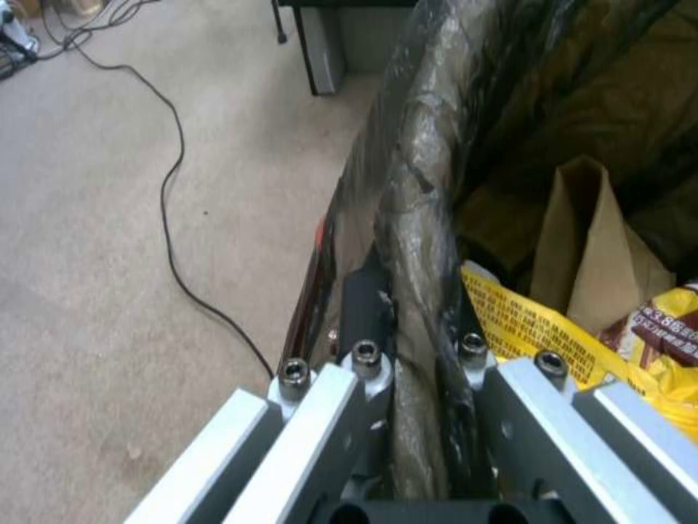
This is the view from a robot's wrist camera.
- So how far is the spot at (214, 100) from the spot at (97, 414)?
A. 0.730 m B. 0.500 m C. 0.343 m
- A.
- What's the z-distance of the spot at (97, 414) from the camera?
A. 0.595 m B. 1.087 m C. 0.326 m
- A.
- What's the distance to the spot at (273, 90) from the camera position?
A. 1.544 m B. 2.315 m C. 1.030 m D. 0.687 m
- C.
- Which sits closer to the camera, the spot at (98, 311) or the spot at (676, 277), in this frame?
A. the spot at (98, 311) B. the spot at (676, 277)
- B.
- Order the spot at (144, 378) and the spot at (214, 100) by distance to the camera: which is closest?
A. the spot at (214, 100) B. the spot at (144, 378)
- B.
- Quick one: depth of the spot at (58, 116)?
A. 1.228 m B. 0.591 m
- A.
- What's the as-the-crow-flies distance from the spot at (58, 116) to the spot at (676, 277)?
A. 0.167 m B. 1.630 m C. 0.763 m D. 0.357 m
- B.
